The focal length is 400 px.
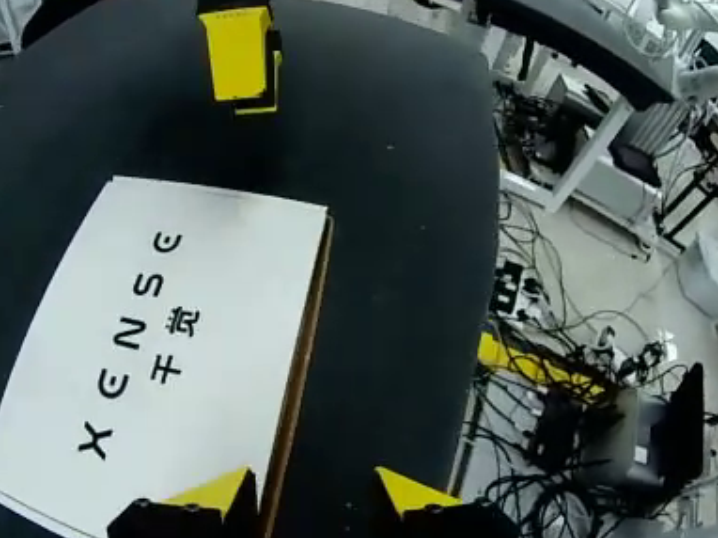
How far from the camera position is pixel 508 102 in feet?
5.879

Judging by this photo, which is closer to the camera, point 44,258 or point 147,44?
point 44,258

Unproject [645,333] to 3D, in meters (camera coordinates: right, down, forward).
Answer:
(1.220, 0.216, 1.344)

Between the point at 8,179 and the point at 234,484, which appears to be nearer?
the point at 234,484

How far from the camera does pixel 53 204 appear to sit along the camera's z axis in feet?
0.778

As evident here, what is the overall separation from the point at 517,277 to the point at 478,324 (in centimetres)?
109.3

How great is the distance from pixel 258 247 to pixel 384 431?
11.8 centimetres

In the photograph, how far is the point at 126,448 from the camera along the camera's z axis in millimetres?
133

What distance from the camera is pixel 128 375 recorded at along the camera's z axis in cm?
15.0

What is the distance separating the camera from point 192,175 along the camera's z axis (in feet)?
0.887

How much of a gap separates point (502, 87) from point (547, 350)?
140.5cm

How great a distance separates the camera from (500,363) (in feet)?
3.436

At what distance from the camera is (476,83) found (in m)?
0.440

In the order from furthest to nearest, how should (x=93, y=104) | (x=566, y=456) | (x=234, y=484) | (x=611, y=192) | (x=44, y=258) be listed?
(x=611, y=192)
(x=566, y=456)
(x=93, y=104)
(x=44, y=258)
(x=234, y=484)

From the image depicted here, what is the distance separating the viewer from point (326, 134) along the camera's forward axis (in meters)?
0.321

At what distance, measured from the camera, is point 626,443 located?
719mm

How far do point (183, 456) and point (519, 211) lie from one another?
1.575 meters

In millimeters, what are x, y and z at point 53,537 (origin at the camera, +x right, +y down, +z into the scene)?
(-160, 136, 126)

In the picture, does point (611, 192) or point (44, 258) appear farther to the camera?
point (611, 192)

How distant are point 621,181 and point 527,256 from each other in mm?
599

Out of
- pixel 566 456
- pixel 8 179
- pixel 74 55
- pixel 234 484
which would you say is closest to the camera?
pixel 234 484

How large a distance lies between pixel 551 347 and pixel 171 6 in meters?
1.319

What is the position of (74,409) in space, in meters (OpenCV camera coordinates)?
(-0.126, 0.059, 0.135)
